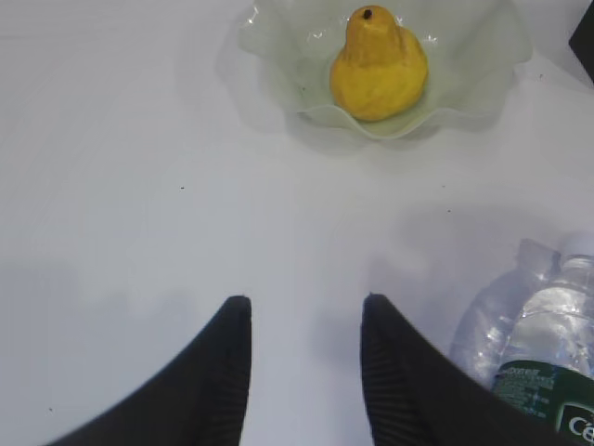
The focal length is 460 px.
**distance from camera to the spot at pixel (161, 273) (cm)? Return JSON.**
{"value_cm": 30.9}

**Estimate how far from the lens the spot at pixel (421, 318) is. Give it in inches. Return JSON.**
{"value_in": 11.4}

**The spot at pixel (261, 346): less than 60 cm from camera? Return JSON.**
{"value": true}

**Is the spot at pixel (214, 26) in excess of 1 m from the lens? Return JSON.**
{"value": false}

